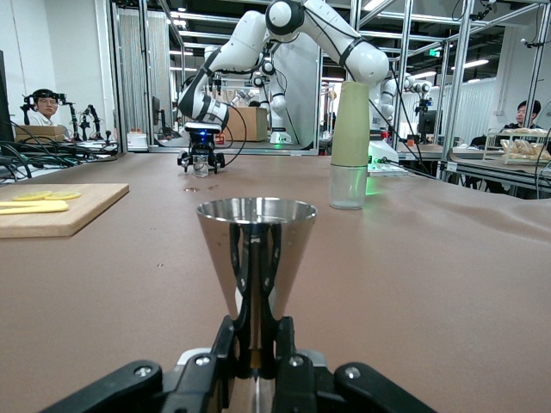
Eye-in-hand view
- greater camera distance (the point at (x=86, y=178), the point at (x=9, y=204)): the point at (x=86, y=178)
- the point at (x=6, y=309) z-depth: 270 mm
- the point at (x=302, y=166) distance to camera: 1355 mm
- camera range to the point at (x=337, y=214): 605 mm
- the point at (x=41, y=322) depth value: 254 mm
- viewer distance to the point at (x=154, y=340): 237 mm
